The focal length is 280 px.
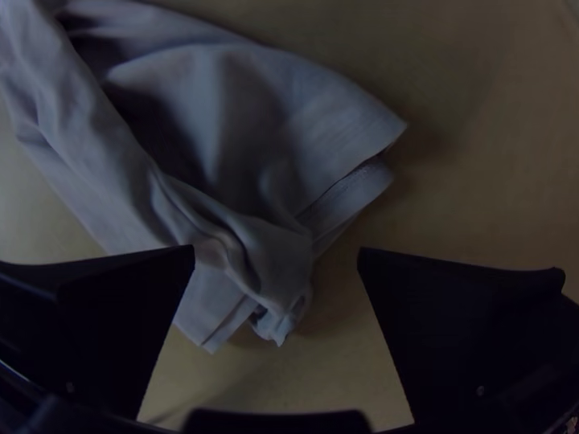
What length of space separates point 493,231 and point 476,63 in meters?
0.11

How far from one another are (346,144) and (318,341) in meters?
0.13

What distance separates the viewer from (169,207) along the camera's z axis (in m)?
0.12

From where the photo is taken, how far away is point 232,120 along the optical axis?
0.12 metres

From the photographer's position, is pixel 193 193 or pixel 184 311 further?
pixel 184 311

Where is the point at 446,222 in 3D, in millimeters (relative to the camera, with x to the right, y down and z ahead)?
(99, 6, 154)

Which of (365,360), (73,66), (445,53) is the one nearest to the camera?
(73,66)

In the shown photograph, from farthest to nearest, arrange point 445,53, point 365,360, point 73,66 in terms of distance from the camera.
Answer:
point 365,360, point 445,53, point 73,66

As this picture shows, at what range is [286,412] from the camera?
204 mm

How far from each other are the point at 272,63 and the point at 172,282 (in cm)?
10.3

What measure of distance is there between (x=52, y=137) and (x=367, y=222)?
19.4 cm

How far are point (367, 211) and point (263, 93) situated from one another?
8.8cm

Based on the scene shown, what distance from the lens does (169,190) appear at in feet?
0.39

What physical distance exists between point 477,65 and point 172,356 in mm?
317

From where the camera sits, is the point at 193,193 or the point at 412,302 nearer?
the point at 412,302

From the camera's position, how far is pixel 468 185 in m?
0.15

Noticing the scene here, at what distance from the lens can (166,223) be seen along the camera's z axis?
0.400 feet

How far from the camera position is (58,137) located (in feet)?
0.36

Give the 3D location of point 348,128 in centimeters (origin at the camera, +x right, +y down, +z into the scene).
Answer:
(2.7, -4.0, 12.0)

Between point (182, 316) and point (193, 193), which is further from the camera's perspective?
point (182, 316)

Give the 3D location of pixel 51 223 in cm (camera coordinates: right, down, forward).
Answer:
(-21.7, 1.4, 18.5)

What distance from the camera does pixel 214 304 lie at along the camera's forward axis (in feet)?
0.50

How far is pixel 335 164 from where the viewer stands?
13.7cm
